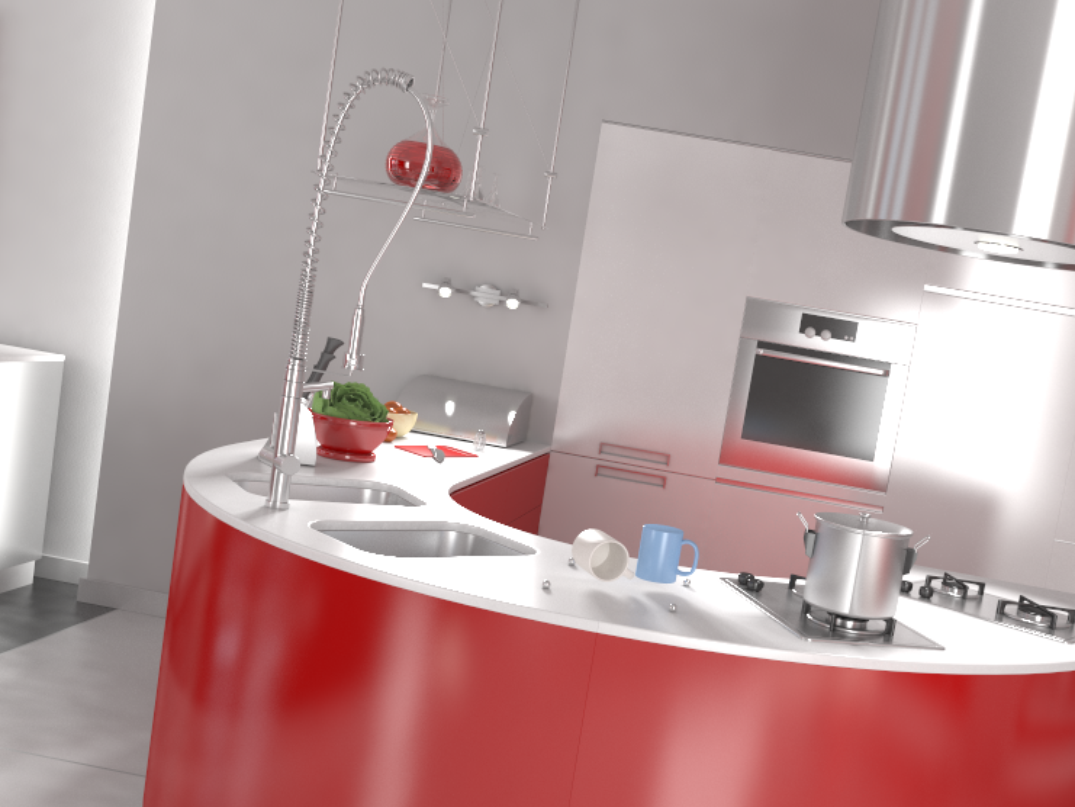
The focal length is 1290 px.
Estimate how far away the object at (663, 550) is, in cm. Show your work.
Endpoints: (638, 554), (698, 554)
Actual span ≈ 11.7 cm
Apparent span = 698 − 638 = 60 px
Distance = focal length × actual span ÷ apparent span = 1290 × 11.7 ÷ 60 = 251.5 cm
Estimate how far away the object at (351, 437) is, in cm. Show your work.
Endpoints: (312, 419), (390, 428)
Actual span ≈ 21.4 cm
Apparent span = √((390 − 312)² + (428 − 419)²) = 79 px
Distance = focal length × actual span ÷ apparent span = 1290 × 21.4 ÷ 79 = 349.4 cm
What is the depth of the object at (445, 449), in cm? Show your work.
Endpoints: (393, 447), (477, 456)
Actual span ≈ 25.6 cm
Apparent span = √((477 − 393)² + (456 − 447)²) = 84 px
Distance = focal length × actual span ÷ apparent span = 1290 × 25.6 ÷ 84 = 393.1 cm
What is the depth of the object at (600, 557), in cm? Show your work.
Endpoints: (573, 541), (626, 568)
Actual span ≈ 11.2 cm
Apparent span = √((626 − 573)² + (568 − 541)²) = 59 px
Distance = focal length × actual span ÷ apparent span = 1290 × 11.2 ÷ 59 = 244.9 cm
